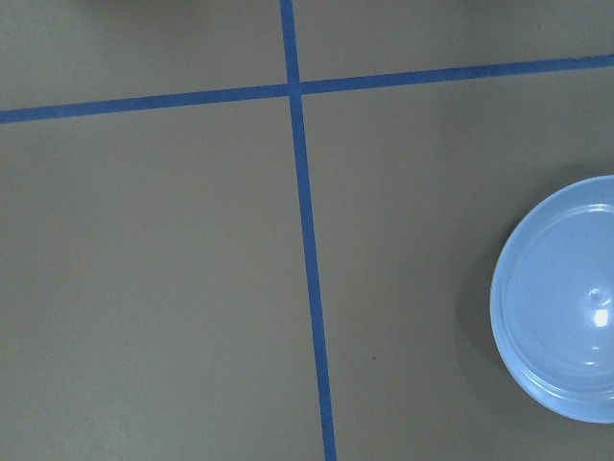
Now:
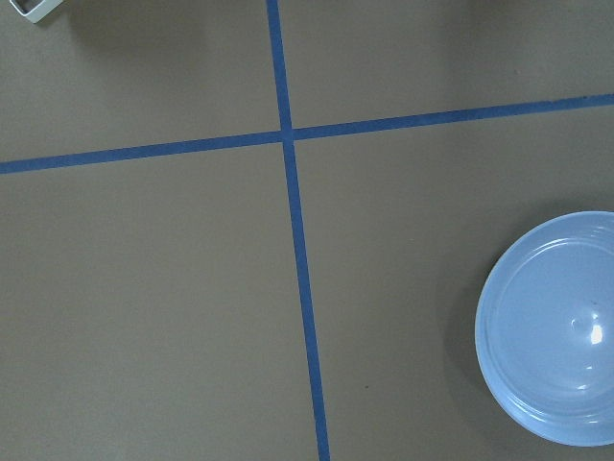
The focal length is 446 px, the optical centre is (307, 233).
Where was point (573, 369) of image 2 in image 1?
[590, 343]
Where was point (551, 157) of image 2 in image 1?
[574, 119]
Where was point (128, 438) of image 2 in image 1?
[121, 408]
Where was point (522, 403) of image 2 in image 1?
[537, 378]
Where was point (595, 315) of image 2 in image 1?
[611, 288]
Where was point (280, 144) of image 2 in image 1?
[287, 98]
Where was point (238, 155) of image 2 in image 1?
[241, 109]
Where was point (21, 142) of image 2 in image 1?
[9, 91]
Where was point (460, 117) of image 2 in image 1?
[479, 73]
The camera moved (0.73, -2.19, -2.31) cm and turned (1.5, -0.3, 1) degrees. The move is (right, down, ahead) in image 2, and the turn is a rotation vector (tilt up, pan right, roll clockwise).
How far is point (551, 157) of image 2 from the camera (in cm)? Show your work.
Same point in image 1: (574, 119)
Lens distortion: small
Corrected for the turn = (574, 119) rotated by (-1.5, 0.3, -1) degrees = (574, 126)
Shift in y = 126 - 157 = -31 px
Pixels from centre = 126 - 233 = -107 px
Depth = (focal length * move down - pixels from centre * move ahead) / shift = (446 * (-2.19) - (-107) * (-2.31)) / (-31) = (-976.74 - 247.17) / (-31) = -1223.91 / (-31) = 39.5 cm
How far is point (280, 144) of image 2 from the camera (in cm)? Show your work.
Same point in image 1: (287, 98)
Lens distortion: small
Corrected for the turn = (287, 98) rotated by (-1.5, 0.3, -1) degrees = (287, 111)
Shift in y = 111 - 144 = -33 px
Pixels from centre = 111 - 233 = -122 px
Depth = (focal length * move down - pixels from centre * move ahead) / shift = (446 * (-2.19) - (-122) * (-2.31)) / (-33) = (-976.74 - 281.82) / (-33) = -1258.56 / (-33) = 38.1 cm
